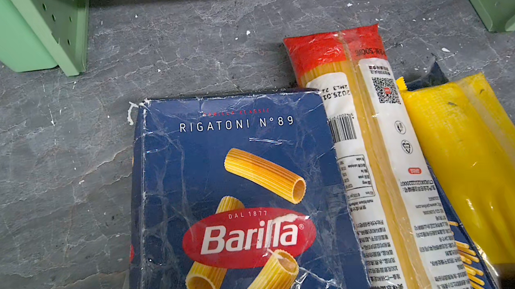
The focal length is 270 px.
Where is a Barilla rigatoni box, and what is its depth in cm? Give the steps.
Location: (249, 282)
Edges: (131, 264), (359, 249)
Size in pixels = sqrt((359 - 131)^2 + (264 - 249)^2) = 228 px
Real size ≈ 14.1 cm
Depth = focal length * real size / size in pixels = 270 * 14.1 / 228 = 16.7 cm
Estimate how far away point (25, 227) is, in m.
0.23
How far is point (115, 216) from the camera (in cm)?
24.2
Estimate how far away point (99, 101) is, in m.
0.28
